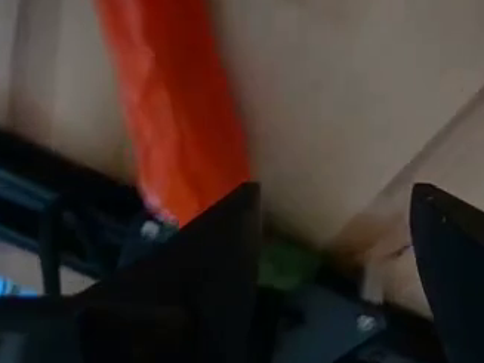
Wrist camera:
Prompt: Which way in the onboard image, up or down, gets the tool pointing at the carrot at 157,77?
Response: up

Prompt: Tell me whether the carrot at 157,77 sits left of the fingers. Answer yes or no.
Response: yes

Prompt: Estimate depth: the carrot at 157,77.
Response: 145 millimetres

